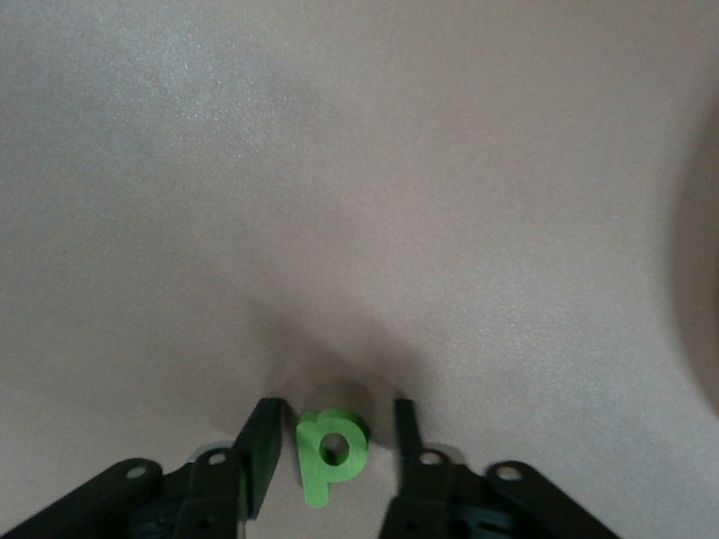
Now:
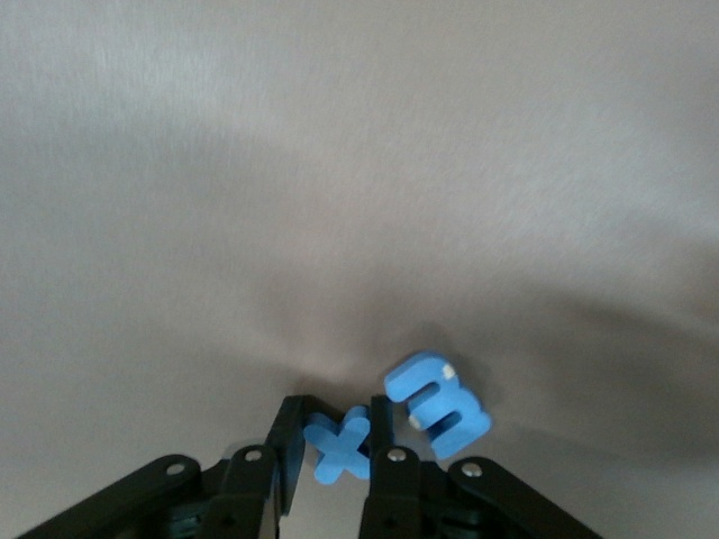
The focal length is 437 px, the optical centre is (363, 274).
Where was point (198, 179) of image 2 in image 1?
[26, 470]
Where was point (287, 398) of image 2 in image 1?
on the gripper
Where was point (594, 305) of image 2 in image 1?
out of view
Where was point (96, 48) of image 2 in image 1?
out of view
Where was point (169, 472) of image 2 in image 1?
on the gripper
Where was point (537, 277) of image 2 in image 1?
out of view
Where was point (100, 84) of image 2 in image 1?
out of view
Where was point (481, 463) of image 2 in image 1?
on the gripper
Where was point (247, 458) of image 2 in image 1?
on the gripper
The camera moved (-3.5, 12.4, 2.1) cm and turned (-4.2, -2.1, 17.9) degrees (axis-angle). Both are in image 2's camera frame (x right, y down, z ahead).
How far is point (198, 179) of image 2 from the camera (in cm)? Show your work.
In image 1: (26, 470)
Lens distortion: small
Corrected for the turn = (26, 470) rotated by (4.2, 2.1, -17.9) degrees = (129, 514)
Parallax in y = 514 − 179 = 335 px
Pixels from centre = 514 − 274 = 240 px
Depth = (focal length × move down − pixels from centre × move ahead) ÷ parallax = (437 × 12.4 − 240 × 2.1) ÷ 335 = (5418.8 − 504) ÷ 335 = 4914.8 ÷ 335 = 14.7 cm
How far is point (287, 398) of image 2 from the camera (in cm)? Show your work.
In image 1: it moves with the camera, so can't triangulate
Depth by eye ≈ 15.8 cm
